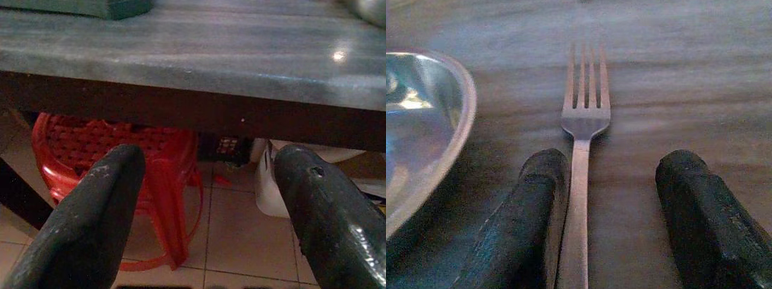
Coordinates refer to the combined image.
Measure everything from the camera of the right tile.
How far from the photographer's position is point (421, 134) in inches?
5.26

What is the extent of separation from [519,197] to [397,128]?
0.328 feet

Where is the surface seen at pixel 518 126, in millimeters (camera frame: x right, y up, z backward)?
(-28, 9, -133)

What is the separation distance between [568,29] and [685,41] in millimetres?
76

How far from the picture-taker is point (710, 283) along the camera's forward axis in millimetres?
60

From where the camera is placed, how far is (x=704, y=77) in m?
0.138

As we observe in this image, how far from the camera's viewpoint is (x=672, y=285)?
7.6 cm

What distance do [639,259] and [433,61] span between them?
0.120m

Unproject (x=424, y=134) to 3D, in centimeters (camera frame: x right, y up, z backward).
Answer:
(-7.0, 0.5, -13.3)

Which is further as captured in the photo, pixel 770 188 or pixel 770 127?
pixel 770 127

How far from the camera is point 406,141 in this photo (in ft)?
0.433

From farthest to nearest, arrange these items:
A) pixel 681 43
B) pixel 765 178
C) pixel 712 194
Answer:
pixel 681 43, pixel 765 178, pixel 712 194

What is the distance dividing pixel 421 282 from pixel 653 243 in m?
0.070

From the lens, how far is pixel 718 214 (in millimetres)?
64

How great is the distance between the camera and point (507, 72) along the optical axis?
16.9 centimetres

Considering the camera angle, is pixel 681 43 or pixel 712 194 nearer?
pixel 712 194

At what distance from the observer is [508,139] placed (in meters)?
0.127
